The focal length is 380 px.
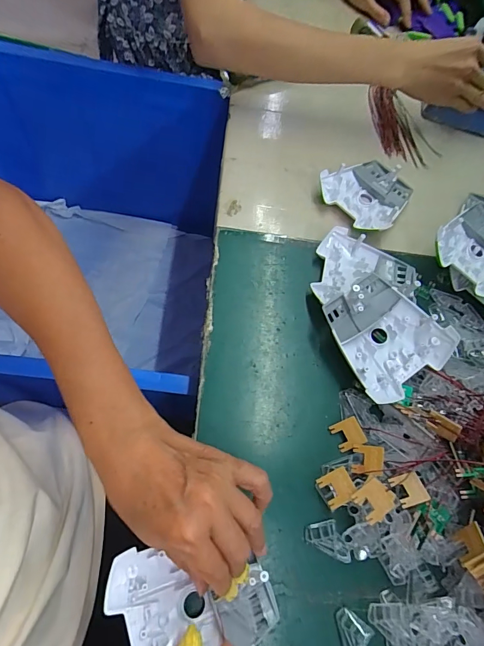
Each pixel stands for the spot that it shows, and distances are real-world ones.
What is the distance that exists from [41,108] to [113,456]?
66.9 cm

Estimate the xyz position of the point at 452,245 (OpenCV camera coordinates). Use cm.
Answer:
(22.7, -8.3, 40.8)

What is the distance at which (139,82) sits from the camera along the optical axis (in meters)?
0.58

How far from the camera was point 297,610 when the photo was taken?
288mm

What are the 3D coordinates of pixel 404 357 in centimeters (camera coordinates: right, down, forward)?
(15.5, 3.3, 36.1)

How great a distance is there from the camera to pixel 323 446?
34.4 cm

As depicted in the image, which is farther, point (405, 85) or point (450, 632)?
point (405, 85)

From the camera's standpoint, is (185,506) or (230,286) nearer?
(185,506)

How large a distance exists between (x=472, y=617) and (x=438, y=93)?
542 mm

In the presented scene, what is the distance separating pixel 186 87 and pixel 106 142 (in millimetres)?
222

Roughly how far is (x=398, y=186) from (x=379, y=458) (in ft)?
1.09

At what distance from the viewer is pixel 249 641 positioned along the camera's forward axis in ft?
0.88

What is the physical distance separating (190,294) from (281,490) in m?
0.55

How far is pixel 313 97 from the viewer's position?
53.7 cm

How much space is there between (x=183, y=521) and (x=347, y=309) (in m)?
0.24

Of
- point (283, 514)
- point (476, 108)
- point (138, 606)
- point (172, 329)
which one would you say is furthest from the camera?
point (172, 329)

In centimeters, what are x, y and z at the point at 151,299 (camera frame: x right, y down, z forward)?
(-19.1, -5.0, 80.0)

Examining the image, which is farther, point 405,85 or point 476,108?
point 476,108

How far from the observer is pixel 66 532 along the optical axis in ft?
1.14

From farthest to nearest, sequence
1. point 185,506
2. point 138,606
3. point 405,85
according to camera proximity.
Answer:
point 405,85
point 138,606
point 185,506

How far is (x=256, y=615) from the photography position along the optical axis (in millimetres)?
278

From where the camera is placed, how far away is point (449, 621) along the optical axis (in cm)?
27.9

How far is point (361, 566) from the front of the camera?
30.5 cm
